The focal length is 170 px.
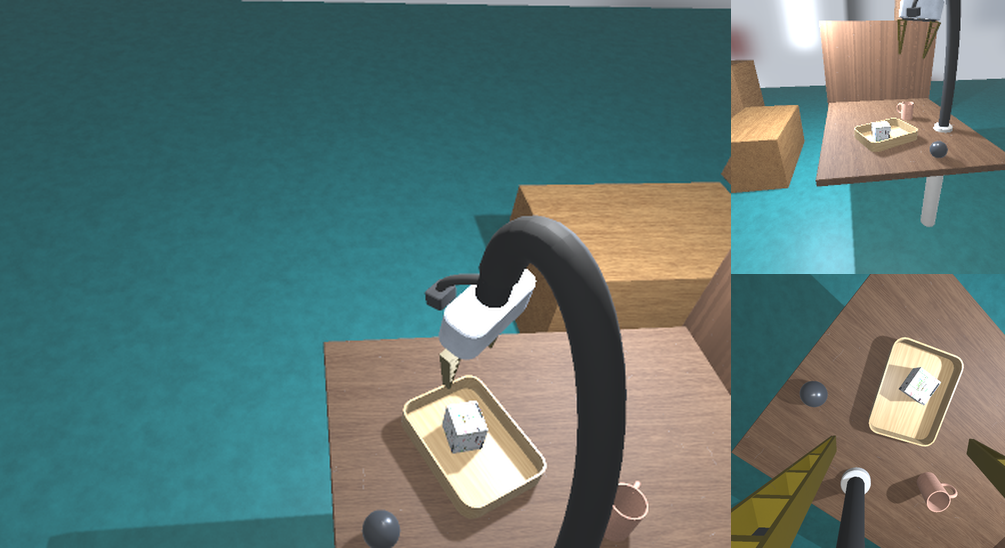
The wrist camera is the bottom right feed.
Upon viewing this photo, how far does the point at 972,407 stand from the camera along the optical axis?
1.621 feet

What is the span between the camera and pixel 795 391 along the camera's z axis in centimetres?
47.7

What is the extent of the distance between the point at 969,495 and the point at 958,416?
0.28 meters

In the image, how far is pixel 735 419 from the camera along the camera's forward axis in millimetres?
1167

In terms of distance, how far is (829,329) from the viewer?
1.465ft

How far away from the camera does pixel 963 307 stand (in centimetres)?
43.9

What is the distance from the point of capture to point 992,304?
104.3 centimetres

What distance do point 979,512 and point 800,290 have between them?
1.38m

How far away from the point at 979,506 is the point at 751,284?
1539mm

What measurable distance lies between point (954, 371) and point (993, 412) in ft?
0.61

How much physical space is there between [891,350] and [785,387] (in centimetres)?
29.7

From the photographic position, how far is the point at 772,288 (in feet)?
3.34

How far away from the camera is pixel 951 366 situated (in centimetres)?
46.6

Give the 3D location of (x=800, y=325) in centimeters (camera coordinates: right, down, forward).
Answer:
(-39.9, -51.4, 105.8)

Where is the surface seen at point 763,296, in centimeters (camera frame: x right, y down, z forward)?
(-59.7, -65.9, 102.5)

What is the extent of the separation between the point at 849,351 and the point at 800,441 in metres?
0.29

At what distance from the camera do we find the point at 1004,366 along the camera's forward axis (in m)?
0.47

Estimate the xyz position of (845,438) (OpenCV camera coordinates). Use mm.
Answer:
(-64, 79, 507)
